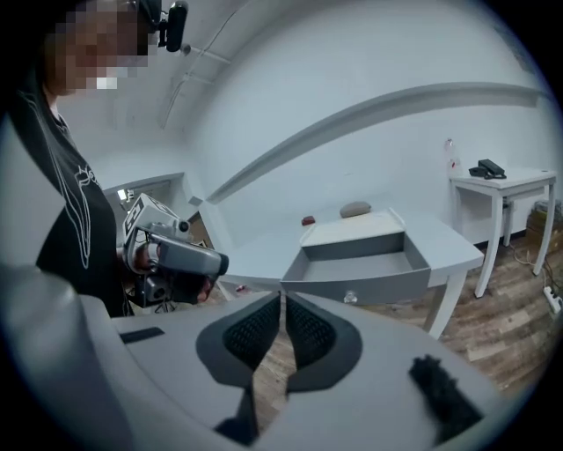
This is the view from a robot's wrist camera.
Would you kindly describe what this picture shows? A wide-angle view past a pair of dark gripper fingers shows a white table with an open drawer, a person in a black shirt holding a device on the left, and another small white table on the right.
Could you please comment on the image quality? Slightly soft, with strong fisheye distortion
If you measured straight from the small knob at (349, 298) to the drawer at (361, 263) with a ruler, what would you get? 114 mm.
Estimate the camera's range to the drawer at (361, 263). 256 mm.
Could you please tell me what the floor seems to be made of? Wood or wood-look planks
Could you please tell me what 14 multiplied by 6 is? 14 multiplied by 6 is 84.
